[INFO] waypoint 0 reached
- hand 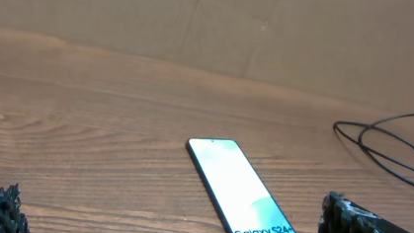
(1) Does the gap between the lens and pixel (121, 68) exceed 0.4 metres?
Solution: Yes.
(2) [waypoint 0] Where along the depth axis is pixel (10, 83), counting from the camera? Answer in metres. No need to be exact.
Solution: Around 0.40 metres.
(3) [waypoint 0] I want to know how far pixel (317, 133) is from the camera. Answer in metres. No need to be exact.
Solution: Around 0.58 metres.
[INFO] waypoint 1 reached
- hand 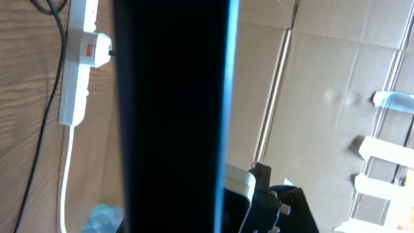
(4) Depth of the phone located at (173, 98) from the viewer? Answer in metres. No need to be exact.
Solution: Around 0.05 metres.
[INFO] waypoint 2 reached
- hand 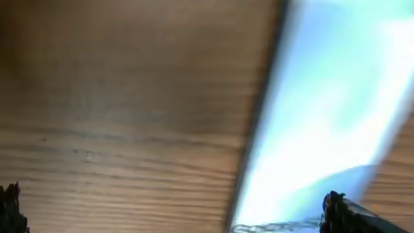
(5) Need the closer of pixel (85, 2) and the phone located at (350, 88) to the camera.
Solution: Pixel (85, 2).
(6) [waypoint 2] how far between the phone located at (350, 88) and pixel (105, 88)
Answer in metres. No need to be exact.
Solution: Around 0.11 metres.
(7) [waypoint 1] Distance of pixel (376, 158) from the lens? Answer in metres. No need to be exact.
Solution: Around 0.97 metres.
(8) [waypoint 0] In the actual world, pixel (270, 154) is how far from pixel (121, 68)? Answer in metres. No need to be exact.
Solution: Around 0.28 metres.
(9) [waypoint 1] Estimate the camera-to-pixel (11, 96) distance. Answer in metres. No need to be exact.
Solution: Around 0.32 metres.
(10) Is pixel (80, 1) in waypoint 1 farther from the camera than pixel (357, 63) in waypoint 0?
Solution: No.
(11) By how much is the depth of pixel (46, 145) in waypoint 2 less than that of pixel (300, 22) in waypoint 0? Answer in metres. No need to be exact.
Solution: 0.53 metres.
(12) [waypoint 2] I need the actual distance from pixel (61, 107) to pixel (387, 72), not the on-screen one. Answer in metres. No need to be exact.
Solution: Around 0.14 metres.
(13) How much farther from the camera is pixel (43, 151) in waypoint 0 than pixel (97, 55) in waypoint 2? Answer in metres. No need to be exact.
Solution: 0.21 metres.
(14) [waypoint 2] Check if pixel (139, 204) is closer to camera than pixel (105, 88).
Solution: No.
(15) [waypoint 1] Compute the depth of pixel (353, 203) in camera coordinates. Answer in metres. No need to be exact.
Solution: Around 1.01 metres.
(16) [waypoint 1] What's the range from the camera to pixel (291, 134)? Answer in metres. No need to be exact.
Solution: Around 0.95 metres.
